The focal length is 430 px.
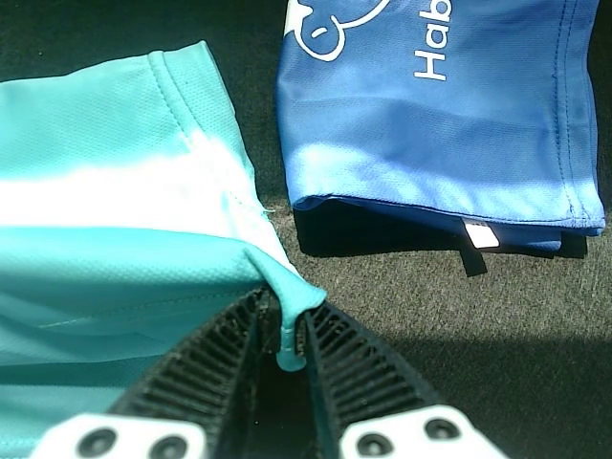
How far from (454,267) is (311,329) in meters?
0.14

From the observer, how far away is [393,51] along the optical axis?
0.780 feet

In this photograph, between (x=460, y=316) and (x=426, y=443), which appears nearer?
(x=426, y=443)

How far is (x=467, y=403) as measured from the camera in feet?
0.72

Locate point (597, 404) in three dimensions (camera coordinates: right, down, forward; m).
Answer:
(0.159, 0.098, 0.233)

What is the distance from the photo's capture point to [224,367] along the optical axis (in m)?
0.10

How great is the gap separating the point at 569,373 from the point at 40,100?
29.8cm

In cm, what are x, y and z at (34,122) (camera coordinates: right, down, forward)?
(-12.0, -4.6, 19.6)

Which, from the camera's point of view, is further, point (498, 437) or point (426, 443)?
point (498, 437)

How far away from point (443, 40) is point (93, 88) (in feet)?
0.61

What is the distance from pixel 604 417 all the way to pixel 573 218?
10.9cm

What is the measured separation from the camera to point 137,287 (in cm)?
14.5

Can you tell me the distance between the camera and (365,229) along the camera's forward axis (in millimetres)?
230

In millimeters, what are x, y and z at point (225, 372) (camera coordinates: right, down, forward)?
(-17, 33, 98)

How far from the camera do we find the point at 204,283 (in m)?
0.15

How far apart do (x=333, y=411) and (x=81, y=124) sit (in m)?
0.17

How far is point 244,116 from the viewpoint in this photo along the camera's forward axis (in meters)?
0.23

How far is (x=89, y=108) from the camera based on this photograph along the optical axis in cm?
19.0

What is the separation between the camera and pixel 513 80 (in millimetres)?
251

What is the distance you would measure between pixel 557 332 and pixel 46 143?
0.27 m
